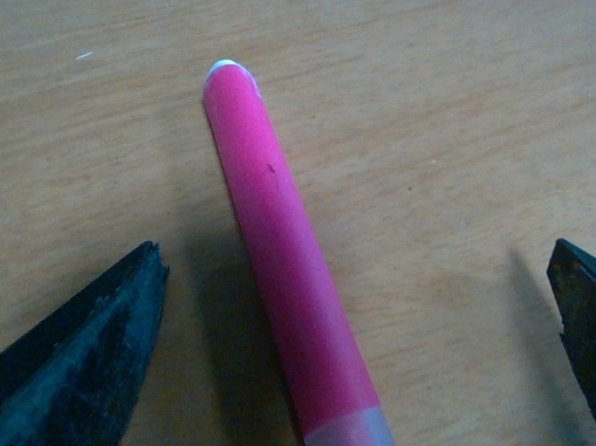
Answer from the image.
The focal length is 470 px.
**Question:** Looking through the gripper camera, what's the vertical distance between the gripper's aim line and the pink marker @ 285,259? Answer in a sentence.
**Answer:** Jog 0.2 in up.

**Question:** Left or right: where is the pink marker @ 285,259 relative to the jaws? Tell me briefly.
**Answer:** Left for the pink marker @ 285,259.

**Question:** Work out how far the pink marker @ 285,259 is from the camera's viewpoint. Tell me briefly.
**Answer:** Depth: 3.8 in.

